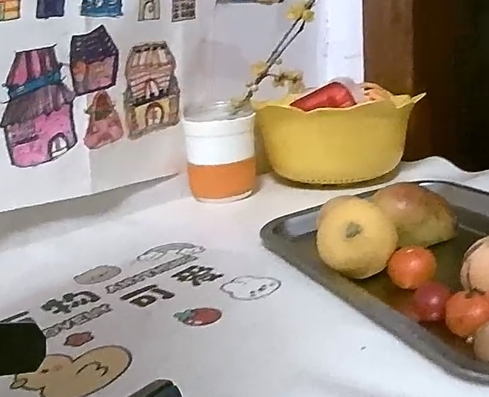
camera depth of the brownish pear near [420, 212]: 40.5 centimetres
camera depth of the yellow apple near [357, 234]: 35.9 centimetres
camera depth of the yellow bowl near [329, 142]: 61.7 centimetres
